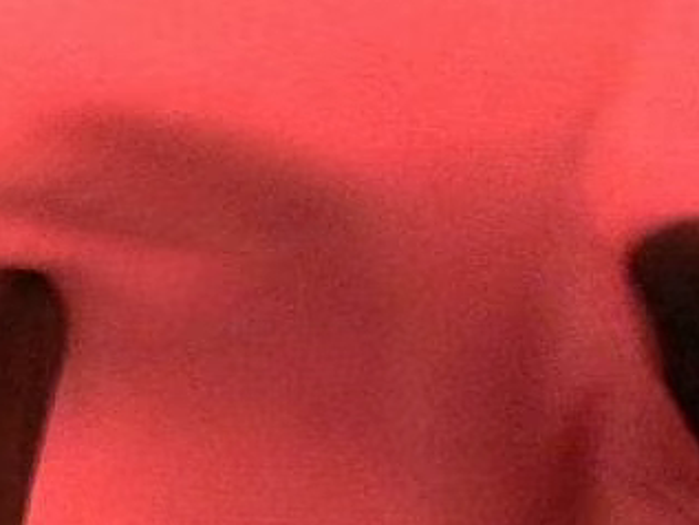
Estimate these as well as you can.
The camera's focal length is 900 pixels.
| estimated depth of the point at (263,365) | 96 mm |
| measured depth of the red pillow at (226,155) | 85 mm |
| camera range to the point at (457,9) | 84 mm |
